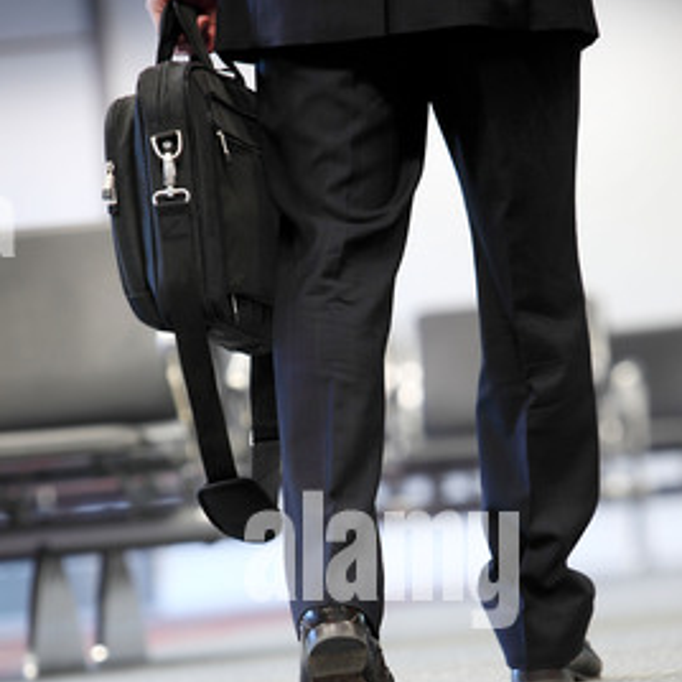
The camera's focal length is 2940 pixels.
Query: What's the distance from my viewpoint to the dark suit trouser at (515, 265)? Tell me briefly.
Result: About 3.75 m.
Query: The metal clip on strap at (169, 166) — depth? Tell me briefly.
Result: Looks like 3.56 m.
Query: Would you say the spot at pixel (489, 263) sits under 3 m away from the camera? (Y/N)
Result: N.
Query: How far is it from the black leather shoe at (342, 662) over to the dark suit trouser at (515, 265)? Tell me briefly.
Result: About 0.59 m.
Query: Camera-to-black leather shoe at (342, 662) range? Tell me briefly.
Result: Depth: 3.52 m.
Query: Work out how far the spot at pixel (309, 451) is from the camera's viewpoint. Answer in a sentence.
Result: The spot at pixel (309, 451) sits about 3.58 m away.
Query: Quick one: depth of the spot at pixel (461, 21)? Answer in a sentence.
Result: I'd estimate 3.56 m.
